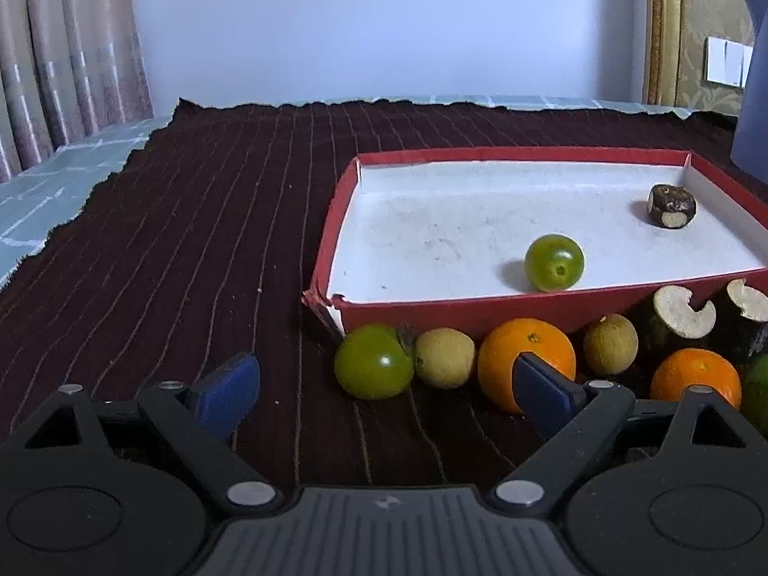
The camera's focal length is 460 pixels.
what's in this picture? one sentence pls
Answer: A gripper in front of a shallow white box with red edges, with assorted fruit and vegetable pieces in and around it on a dark striped cloth.
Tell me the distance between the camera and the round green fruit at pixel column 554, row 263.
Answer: About 23.9 centimetres
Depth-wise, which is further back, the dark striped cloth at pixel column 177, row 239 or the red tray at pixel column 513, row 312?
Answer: The dark striped cloth
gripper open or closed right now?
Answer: Open
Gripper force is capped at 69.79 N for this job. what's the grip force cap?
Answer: The grip force cap is 69.79 N.
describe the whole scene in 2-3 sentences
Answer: A dark striped cloth covers most of a surface that has a pale blue-green checked cover. On it is a shallow red-edged white box holding a round green fruit and a dark chunk, with a row of oranges, green and brownish round fruits and cut dark-skinned pieces along its near side. Behind are a pale wall and a curtain on the left.
